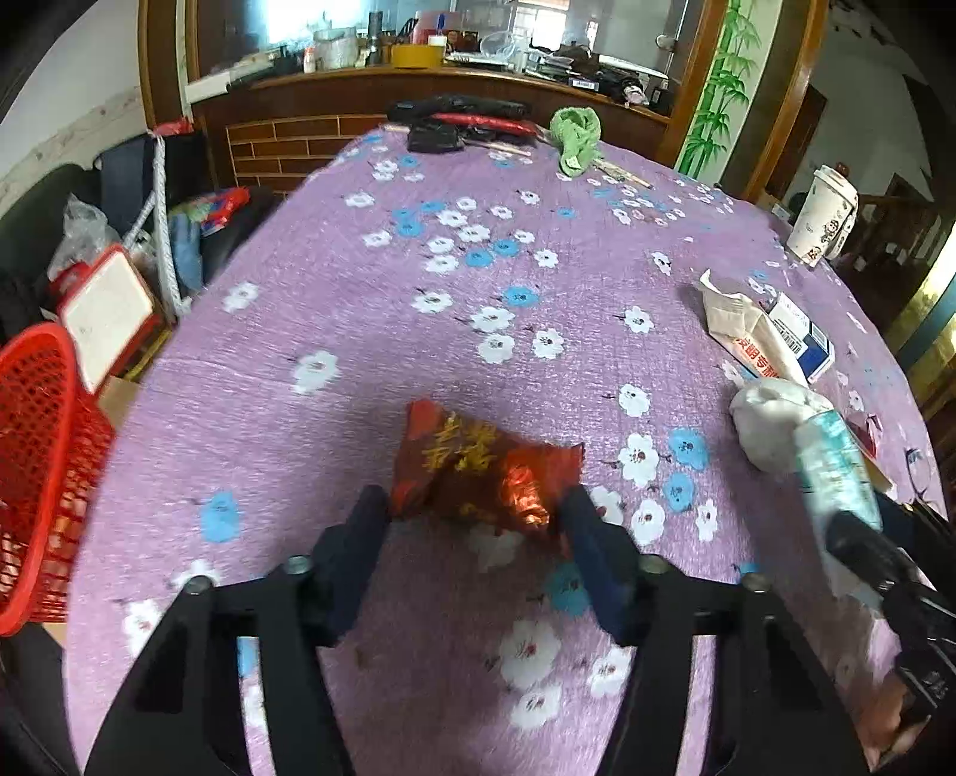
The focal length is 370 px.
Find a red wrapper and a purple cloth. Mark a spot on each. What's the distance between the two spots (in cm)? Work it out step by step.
Red wrapper: at (459, 467), depth ≈ 11.4 cm
Purple cloth: at (476, 661), depth ≈ 10.5 cm
Gap in the image plane ≈ 7.1 cm
Depth gap = 11.4 - 10.5 = 0.9 cm
Total distance = √(gap in the image plane² + depth gap²) = √(7.1² + 0.9²) = 7.2 cm
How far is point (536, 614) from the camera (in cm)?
11.7
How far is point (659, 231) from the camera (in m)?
0.31
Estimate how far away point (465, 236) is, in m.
0.25
